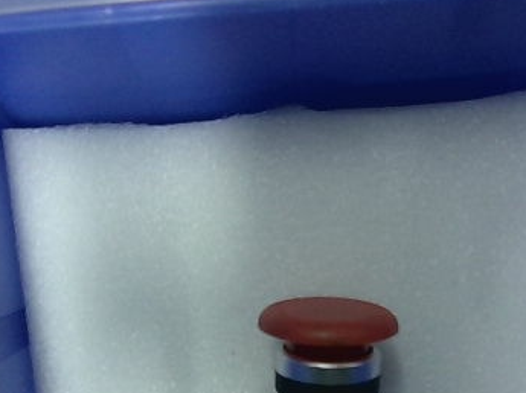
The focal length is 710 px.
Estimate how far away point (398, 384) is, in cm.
21.7
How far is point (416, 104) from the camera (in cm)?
20.9
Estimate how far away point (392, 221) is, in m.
0.211
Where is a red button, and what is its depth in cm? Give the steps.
Location: (320, 328)
Opposite edges: (261, 329), (397, 329)
Span in the image = 397 - 261 = 136 px
True span ~ 3.6 cm
Depth = focal length * true span / span in the image = 710 * 3.6 / 136 = 18.8 cm
